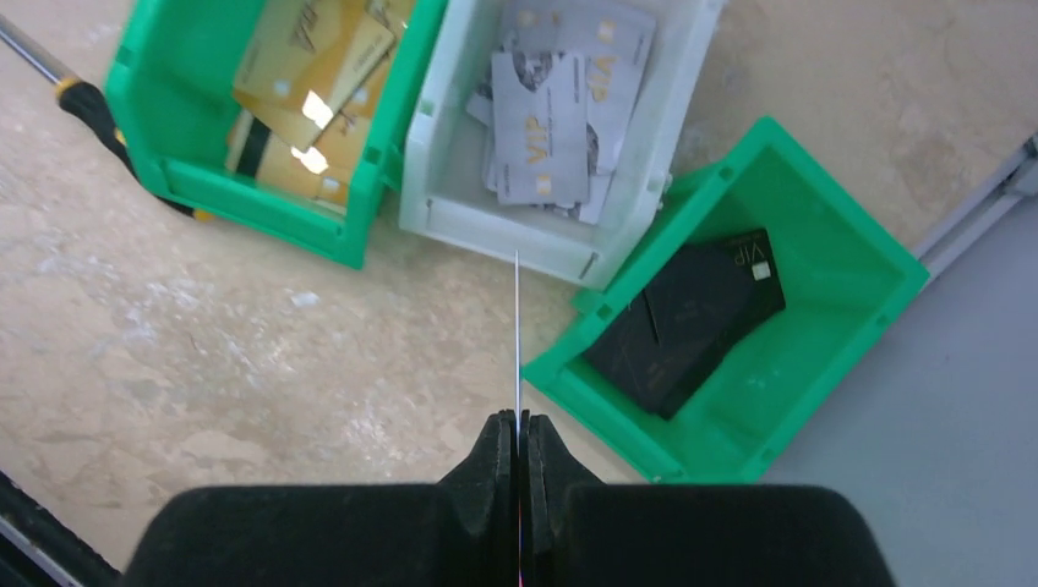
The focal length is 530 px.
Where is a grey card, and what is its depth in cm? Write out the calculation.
Location: (539, 78)
Endpoints: (538, 53), (541, 203)
Apparent size = √((541 - 538)² + (203 - 53)²) = 150 px
Real size ≈ 8.5 cm
Distance from the camera = focal length · real size / apparent size = 530 · 8.5 / 150 = 30.0 cm
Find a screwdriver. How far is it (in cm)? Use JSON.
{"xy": [81, 98], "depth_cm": 28.2}
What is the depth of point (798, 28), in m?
0.329
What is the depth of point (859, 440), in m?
0.327
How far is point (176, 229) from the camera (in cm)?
31.3
